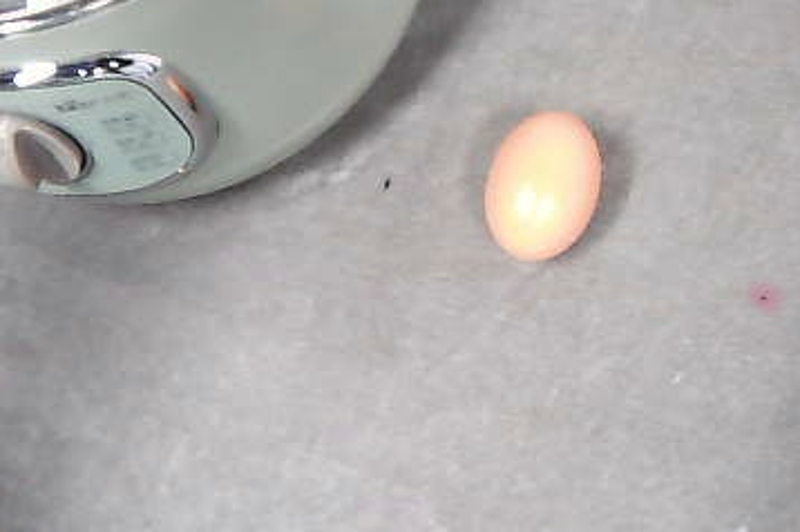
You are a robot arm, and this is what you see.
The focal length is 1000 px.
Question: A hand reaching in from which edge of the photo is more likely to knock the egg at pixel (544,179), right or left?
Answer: right

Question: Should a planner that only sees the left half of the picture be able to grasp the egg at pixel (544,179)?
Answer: no

